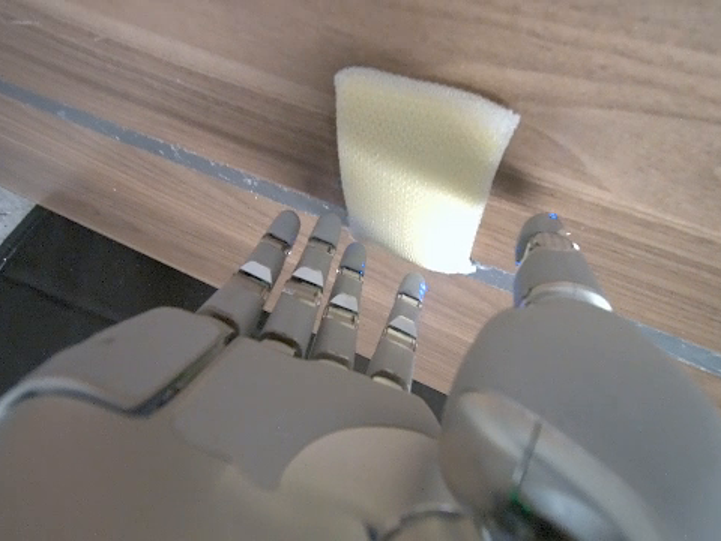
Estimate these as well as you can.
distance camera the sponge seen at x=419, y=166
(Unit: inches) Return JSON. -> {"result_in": 6}
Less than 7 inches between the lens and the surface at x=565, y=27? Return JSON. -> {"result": true}
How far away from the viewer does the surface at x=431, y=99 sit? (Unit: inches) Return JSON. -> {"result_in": 5}
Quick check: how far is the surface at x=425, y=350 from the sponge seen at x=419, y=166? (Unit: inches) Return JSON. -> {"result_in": 9}
